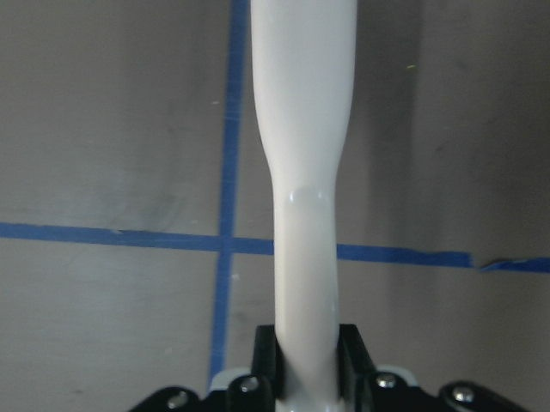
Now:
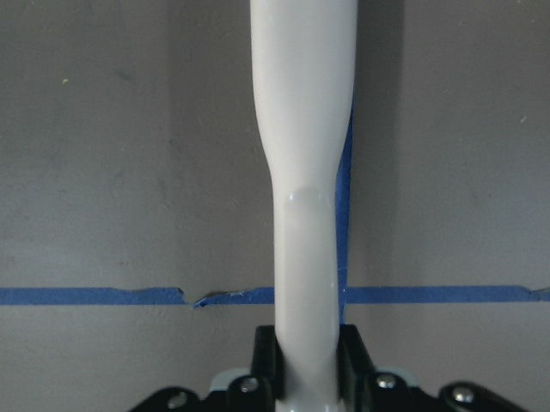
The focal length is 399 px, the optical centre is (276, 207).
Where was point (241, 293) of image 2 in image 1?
[524, 261]
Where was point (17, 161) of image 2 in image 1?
[353, 134]
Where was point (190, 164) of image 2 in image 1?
[499, 144]
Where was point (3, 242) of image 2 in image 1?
hidden
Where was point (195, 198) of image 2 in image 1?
[498, 174]
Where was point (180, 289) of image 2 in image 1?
[471, 254]
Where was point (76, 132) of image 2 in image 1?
[407, 112]
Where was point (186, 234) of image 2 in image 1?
[485, 206]
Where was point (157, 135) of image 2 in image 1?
[476, 118]
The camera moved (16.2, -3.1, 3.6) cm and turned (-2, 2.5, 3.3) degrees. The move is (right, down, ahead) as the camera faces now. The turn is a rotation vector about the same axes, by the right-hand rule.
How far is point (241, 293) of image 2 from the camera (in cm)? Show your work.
In image 1: (524, 261)
Lens distortion: small
Without the rotation = (524, 261) rotated by (2, -2.5, -3.3) degrees = (502, 232)
Parallax in x = 502 − 241 = 261 px
Pixels from centre = 502 − 276 = 226 px
Depth = (focal length × move right − pixels from centre × move ahead) ÷ parallax = (399 × 16.2 − 226 × 3.6) ÷ 261 = (6463.8 − 813.6) ÷ 261 = 5650.2 ÷ 261 = 21.6 cm
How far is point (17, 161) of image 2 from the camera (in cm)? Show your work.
In image 1: (353, 134)
Lens distortion: small
Without the rotation = (353, 134) rotated by (2, -2.5, -3.3) degrees = (331, 116)
Parallax in x = 331 − 17 = 314 px
Pixels from centre = 331 − 276 = 55 px
Depth = (focal length × move right − pixels from centre × move ahead) ÷ parallax = (399 × 16.2 − 55 × 3.6) ÷ 314 = (6463.8 − 198) ÷ 314 = 6265.8 ÷ 314 = 20.0 cm
